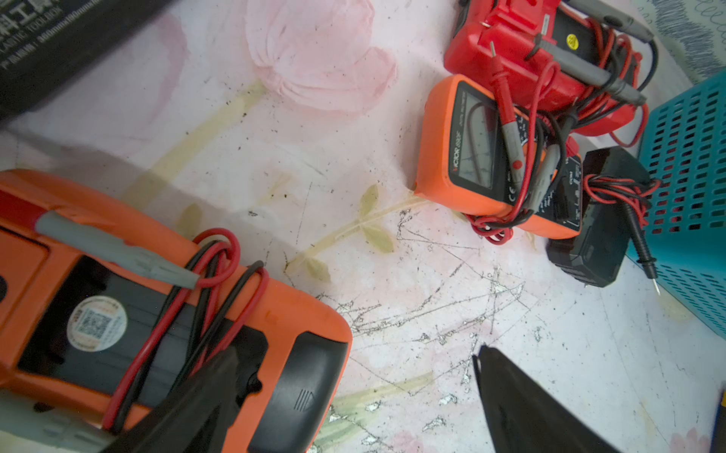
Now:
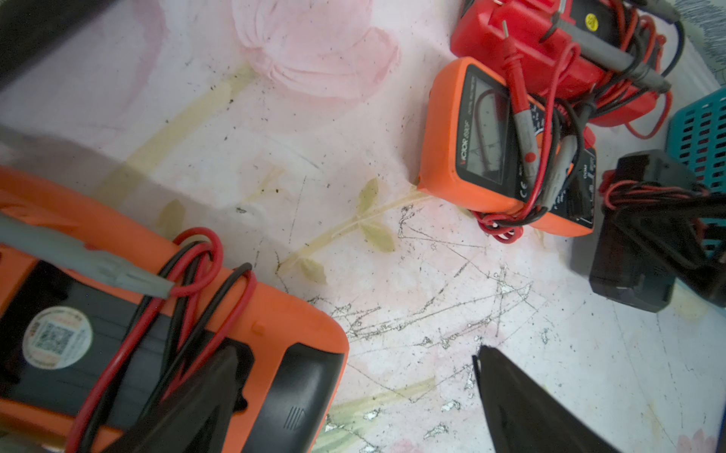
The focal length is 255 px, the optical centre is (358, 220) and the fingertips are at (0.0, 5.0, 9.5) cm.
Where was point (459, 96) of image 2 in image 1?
[451, 110]
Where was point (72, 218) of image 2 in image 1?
[110, 218]
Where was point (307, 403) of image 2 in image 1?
[315, 387]
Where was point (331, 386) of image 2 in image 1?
[336, 373]
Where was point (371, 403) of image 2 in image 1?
[372, 395]
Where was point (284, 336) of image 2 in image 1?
[294, 325]
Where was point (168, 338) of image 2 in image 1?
[192, 325]
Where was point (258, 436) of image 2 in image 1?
[271, 416]
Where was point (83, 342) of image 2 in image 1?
[119, 327]
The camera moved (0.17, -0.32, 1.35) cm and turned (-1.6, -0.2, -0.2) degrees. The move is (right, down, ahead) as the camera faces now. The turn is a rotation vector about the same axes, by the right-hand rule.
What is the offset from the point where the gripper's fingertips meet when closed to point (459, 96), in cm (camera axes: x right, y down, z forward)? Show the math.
Match in image 1: (451, 110)
Lens distortion: small
Corrected for the turn = (451, 110) rotated by (1.6, 0.2, 0.2) degrees = (454, 102)
Disparity in y = 102 − 96 = 6 px, too small to triangulate
Estimated depth ≈ 15.0 cm
Right of the camera ≈ 6.0 cm
Down from the camera ≈ -6.8 cm
From the fingertips = (right, down, depth) − fingertips = (6.0, -6.8, 15.0) − (0.0, 5.0, 9.5) = (6.0, -11.8, 5.5) cm
If I closed now, would that point be between the fingertips? no
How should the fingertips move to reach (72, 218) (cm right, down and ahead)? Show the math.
Match in image 1: (110, 218)
Lens distortion: small
Corrected for the turn = (110, 218) rotated by (1.6, 0.2, 0.2) degrees = (112, 210)
Disparity in x = 112 − 72 = 40 px
Pixels from centre = 112 − 358 = -246 px
Depth = (focal length × move right − pixels from centre × move ahead) / disparity = (255 × 0.17 − (-246) × 1.35) / 40 = (43.35 − (-332.1)) / 40 = 375.45 / 40 = 9.4 cm
Right of the camera = (x − centre x) × depth / focal length = (72 − 358) × 9.4 / 255 = -10.5 cm
Down from the camera = (y − centre y) × depth / focal length = (218 − 220) × 9.4 / 255 = -0.1 cm
From the fingertips = (right, down, depth) − fingertips = (-10.5, -0.1, 9.4) − (0.0, 5.0, 9.5) = (-10.5, -5.1, -0.1) cm
If I closed now, would that point be between the fingertips? no
